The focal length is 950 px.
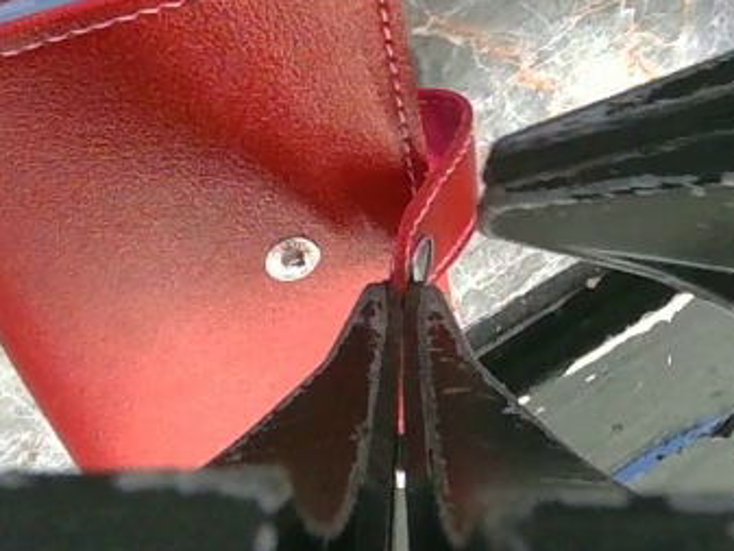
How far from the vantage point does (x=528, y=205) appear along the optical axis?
13.0 centimetres

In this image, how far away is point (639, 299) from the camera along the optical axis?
250 mm

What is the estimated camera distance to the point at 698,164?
0.371 feet

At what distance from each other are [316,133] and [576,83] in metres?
0.073

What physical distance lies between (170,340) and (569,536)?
5.20 inches

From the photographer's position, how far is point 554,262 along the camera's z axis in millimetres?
221

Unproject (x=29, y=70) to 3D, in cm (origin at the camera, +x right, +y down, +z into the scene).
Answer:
(-4.4, -2.7, 12.3)

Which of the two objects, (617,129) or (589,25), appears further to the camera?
(589,25)

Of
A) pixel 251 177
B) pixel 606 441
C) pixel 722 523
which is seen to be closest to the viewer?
pixel 722 523

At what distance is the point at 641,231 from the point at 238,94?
2.35 inches

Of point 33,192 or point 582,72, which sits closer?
point 33,192

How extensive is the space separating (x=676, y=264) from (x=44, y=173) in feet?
0.301

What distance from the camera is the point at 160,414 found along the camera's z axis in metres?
0.169

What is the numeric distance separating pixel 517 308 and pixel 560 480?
0.153m

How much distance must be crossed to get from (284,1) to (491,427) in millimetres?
67

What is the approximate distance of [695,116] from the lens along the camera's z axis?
116mm

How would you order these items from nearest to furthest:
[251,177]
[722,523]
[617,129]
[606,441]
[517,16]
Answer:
[722,523] → [617,129] → [251,177] → [517,16] → [606,441]

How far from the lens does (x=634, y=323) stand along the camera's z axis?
0.249 meters

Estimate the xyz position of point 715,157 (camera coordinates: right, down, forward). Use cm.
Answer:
(4.2, -1.4, 11.2)

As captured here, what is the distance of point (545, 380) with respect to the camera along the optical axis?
24.7 centimetres

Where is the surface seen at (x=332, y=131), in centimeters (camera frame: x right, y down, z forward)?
(-0.5, -2.2, 14.2)

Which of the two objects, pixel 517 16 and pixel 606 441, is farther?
pixel 606 441

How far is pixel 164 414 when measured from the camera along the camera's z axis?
169 millimetres
